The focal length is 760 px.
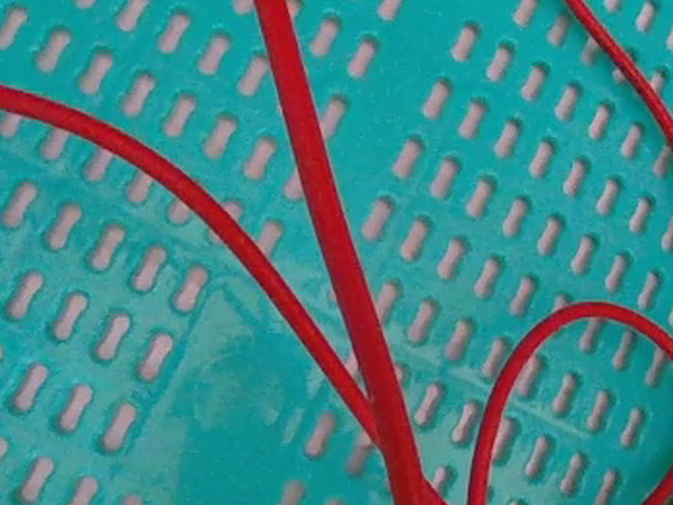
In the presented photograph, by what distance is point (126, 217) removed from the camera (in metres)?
0.156

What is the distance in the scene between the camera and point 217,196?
15.8 cm

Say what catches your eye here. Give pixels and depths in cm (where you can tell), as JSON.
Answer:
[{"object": "basket floor", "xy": [35, 384], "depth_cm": 14.9}, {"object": "red cable", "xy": [310, 151]}]

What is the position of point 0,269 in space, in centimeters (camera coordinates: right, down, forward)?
(-6.3, 0.4, 15.2)

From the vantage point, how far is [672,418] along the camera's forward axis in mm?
162

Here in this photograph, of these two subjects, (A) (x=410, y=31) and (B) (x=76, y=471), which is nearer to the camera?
(B) (x=76, y=471)

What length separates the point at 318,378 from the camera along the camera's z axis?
0.154m

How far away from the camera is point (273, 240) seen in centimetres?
15.9

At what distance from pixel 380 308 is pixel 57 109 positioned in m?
0.071

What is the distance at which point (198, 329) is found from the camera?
0.505 feet

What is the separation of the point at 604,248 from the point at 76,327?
11.2cm

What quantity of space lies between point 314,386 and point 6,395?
2.26 inches

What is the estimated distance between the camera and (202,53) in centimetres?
16.3

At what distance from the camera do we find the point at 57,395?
5.86 inches

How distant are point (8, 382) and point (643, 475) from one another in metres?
0.132

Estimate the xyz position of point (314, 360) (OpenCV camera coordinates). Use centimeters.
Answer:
(-0.4, 2.2, 15.4)
